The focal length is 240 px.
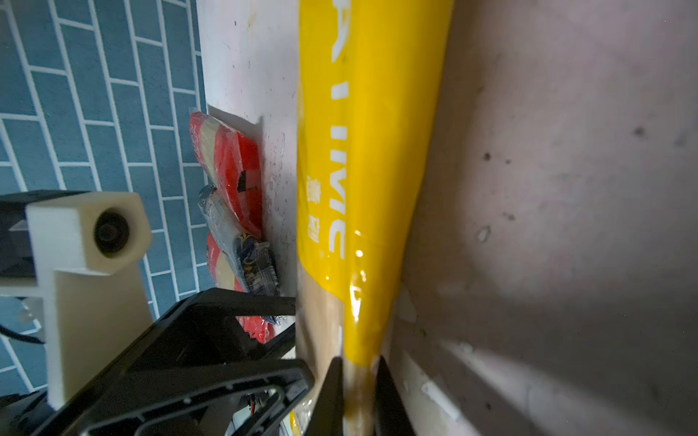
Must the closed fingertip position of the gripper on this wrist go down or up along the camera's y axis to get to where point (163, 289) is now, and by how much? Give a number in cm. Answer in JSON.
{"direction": "down", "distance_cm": 7.7}

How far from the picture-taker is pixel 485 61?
6.5 centimetres

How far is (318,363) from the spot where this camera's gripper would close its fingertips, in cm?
3.0

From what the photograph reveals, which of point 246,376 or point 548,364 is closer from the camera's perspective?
point 548,364

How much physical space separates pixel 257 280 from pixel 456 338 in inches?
6.84

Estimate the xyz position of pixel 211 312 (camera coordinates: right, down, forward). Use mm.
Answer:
(-85, 47, 145)

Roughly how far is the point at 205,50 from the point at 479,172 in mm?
456

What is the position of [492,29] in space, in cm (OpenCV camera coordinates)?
(3.5, -4.8, 6.3)

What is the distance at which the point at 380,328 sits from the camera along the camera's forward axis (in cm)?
7.5

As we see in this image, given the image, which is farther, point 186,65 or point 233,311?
point 186,65

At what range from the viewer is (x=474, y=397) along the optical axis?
3.20 inches

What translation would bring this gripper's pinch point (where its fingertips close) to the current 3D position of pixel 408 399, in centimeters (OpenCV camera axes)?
(2.4, 1.9, 1.3)

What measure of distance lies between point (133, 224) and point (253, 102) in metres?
0.153

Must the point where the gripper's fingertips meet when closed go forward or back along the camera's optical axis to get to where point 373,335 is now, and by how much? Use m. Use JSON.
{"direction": "back", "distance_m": 0.020}

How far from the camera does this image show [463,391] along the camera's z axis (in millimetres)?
85

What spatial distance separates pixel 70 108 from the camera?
0.384m

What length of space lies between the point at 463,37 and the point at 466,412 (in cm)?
11.1

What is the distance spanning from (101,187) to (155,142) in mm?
114

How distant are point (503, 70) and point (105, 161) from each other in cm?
59.9

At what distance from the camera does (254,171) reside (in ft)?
0.743

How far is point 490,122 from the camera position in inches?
2.61

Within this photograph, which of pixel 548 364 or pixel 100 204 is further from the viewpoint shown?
pixel 100 204

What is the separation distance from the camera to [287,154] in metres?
0.176

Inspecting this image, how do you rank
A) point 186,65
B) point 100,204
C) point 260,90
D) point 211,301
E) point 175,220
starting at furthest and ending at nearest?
point 175,220 → point 186,65 → point 260,90 → point 211,301 → point 100,204

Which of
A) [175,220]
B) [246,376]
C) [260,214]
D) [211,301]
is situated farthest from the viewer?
[175,220]

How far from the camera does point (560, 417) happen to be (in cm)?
6.3

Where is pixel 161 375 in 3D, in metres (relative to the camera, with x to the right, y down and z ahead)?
(-0.083, 0.059, 0.105)
